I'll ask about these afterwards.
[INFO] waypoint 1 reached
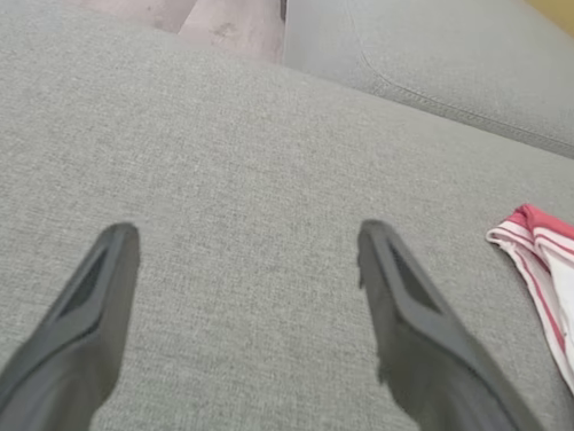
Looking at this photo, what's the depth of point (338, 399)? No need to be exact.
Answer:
0.20 m
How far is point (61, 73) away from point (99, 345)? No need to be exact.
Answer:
0.27 m
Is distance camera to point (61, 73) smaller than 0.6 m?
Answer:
yes
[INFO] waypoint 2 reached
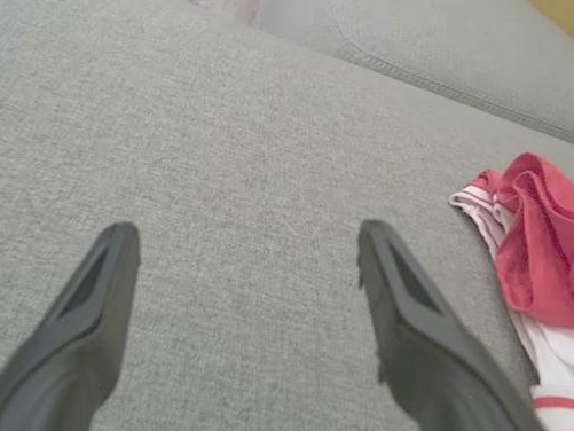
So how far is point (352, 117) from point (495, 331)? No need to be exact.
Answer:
0.15 m
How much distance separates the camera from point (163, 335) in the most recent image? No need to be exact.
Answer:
0.17 m
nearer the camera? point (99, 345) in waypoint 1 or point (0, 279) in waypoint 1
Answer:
point (99, 345) in waypoint 1
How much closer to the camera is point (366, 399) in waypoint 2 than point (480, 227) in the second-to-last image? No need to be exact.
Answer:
0.13 m
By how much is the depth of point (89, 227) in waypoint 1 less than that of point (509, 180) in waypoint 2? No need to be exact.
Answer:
0.06 m
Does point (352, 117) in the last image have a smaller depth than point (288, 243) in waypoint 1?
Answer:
no
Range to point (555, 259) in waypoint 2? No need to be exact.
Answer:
0.24 m
